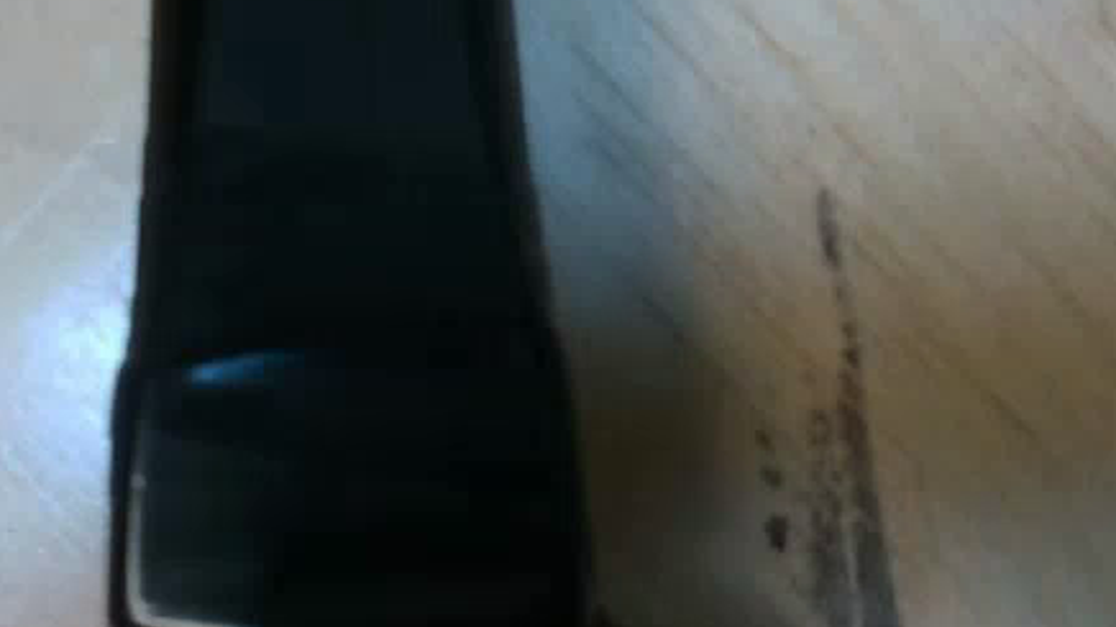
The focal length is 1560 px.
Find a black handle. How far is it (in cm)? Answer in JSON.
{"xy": [331, 182], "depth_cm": 9.0}
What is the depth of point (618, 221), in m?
0.14
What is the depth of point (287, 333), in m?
0.09
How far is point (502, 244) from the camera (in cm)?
8.9
